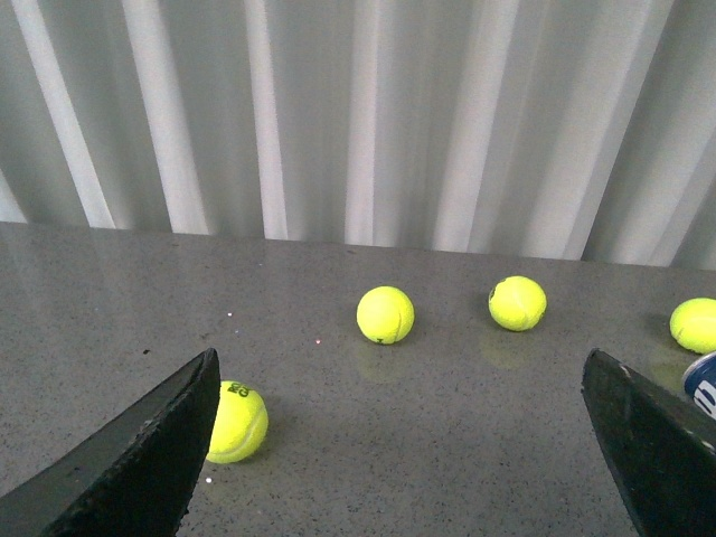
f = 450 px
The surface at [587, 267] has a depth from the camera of 724mm.
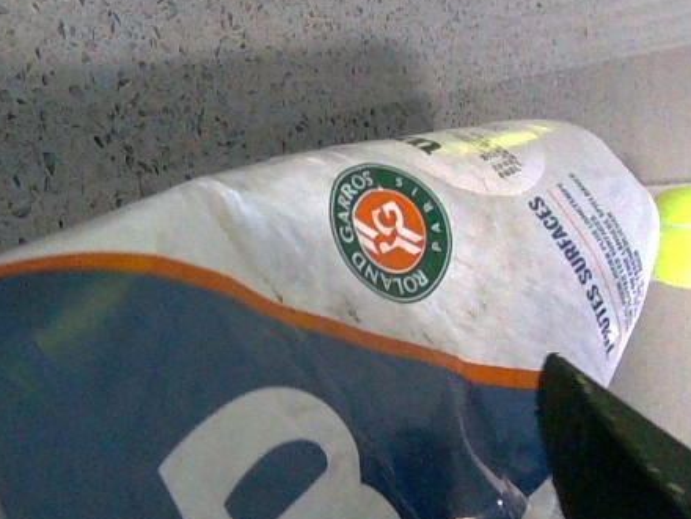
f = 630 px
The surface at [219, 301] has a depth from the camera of 87mm.
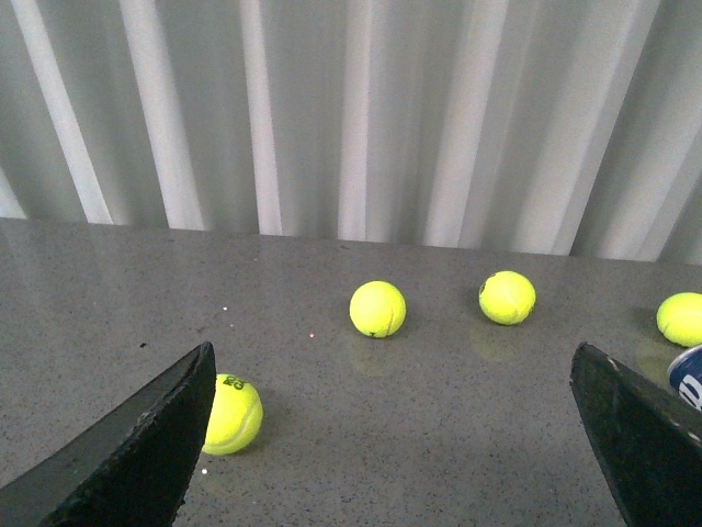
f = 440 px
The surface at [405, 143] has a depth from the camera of 675mm.
